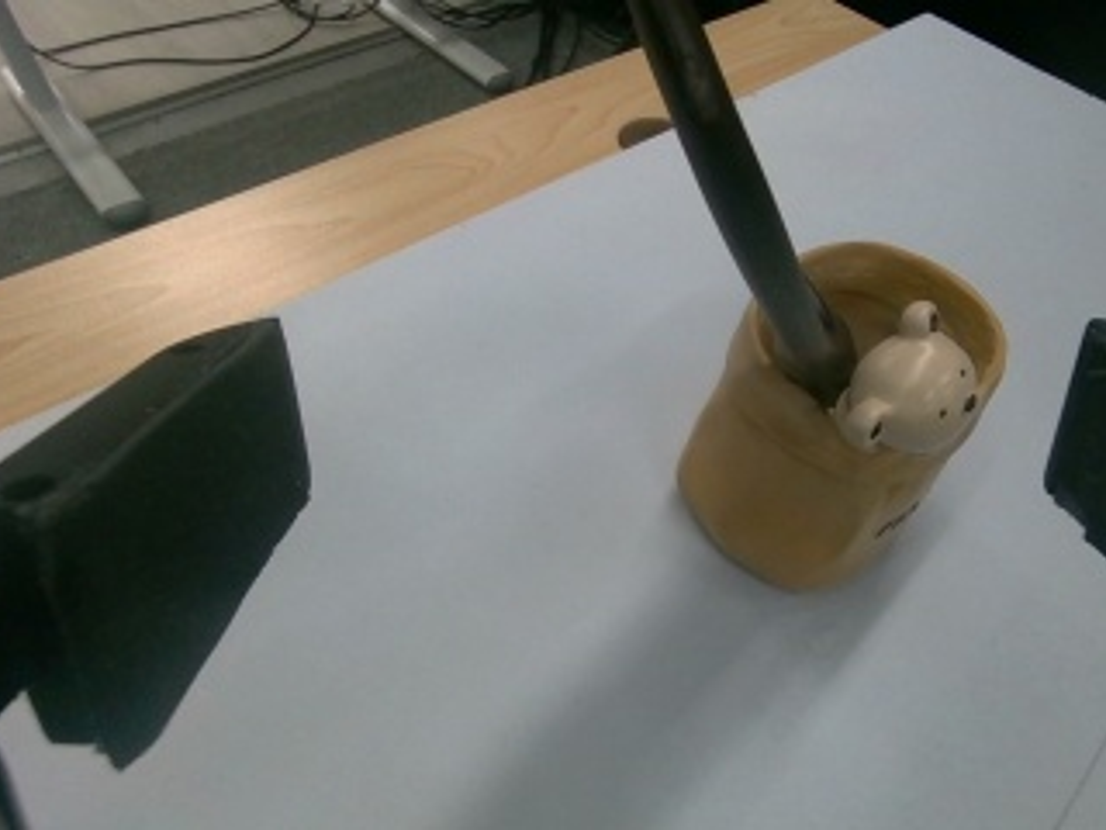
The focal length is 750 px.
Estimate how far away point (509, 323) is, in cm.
29.6
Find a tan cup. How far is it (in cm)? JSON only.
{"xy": [831, 451], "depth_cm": 18.7}
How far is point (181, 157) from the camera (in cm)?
130.1
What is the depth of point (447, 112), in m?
1.479
